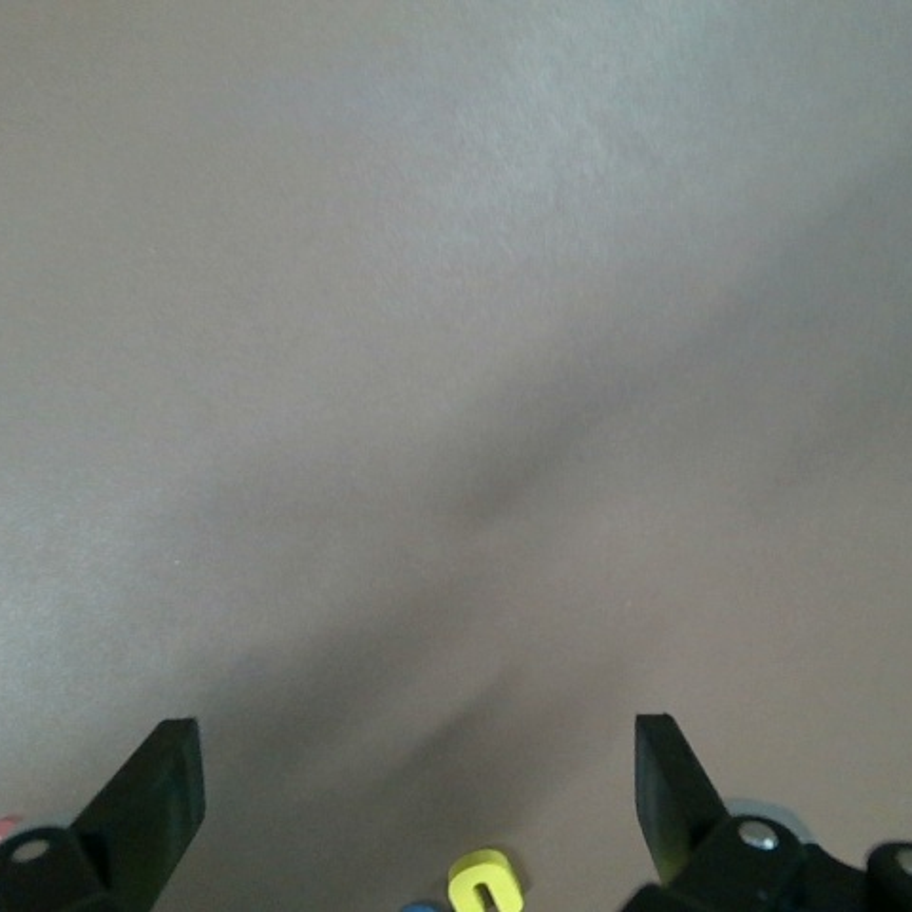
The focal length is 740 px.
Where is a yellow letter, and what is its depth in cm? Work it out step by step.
Location: (483, 869)
Edges: (449, 880), (517, 880)
Span in pixels = 517 - 449 = 68 px
Actual span ≈ 2.4 cm
Distance from the camera = focal length * actual span / span in pixels = 740 * 2.4 / 68 = 26.1 cm
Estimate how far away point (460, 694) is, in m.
0.257
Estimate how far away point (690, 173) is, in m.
0.233
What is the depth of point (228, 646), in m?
0.252
